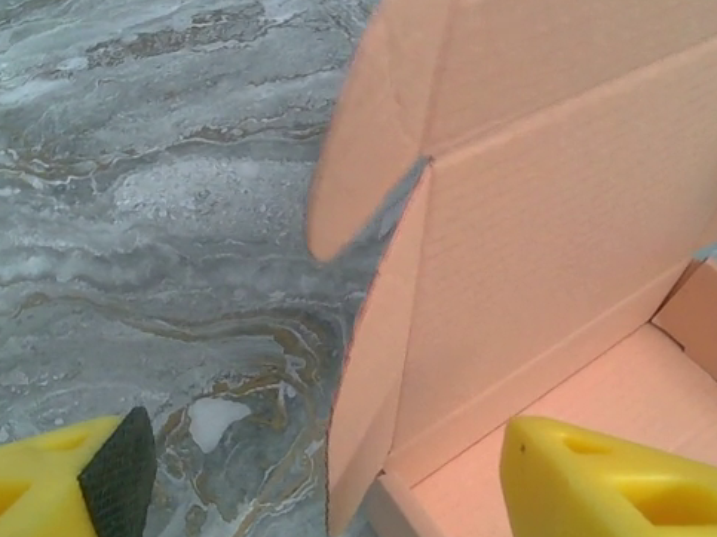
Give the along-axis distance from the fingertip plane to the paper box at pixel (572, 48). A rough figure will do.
21 millimeters.
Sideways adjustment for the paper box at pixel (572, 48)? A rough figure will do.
37 millimeters right.
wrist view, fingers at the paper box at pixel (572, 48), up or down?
Up.
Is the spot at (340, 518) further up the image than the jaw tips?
No.
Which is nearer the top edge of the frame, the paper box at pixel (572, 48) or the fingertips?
The paper box at pixel (572, 48).
